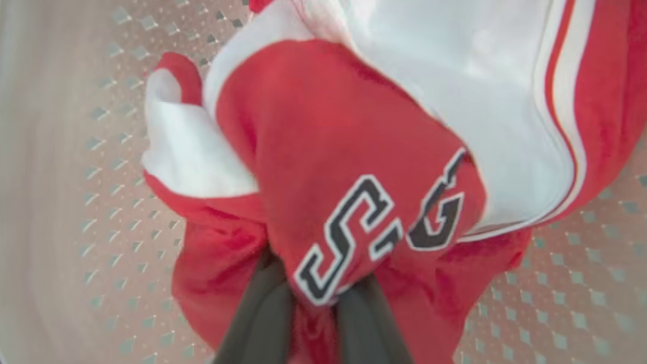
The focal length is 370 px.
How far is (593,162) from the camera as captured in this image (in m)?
0.173

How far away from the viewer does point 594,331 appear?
0.162 m

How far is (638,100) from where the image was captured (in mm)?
169

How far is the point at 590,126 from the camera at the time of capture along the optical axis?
0.548 ft

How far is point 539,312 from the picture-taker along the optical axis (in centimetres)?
18.9

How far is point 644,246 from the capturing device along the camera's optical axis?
16.0cm

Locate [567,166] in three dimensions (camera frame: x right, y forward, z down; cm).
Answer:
(10.7, 16.5, -0.7)

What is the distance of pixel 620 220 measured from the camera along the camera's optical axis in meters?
0.174

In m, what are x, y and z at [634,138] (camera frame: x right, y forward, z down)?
(0.146, 0.177, -0.020)

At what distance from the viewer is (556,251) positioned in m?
0.198

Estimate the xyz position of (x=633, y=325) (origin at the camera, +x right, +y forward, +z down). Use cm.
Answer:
(12.5, 14.9, 5.8)

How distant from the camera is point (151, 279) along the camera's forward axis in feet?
0.576
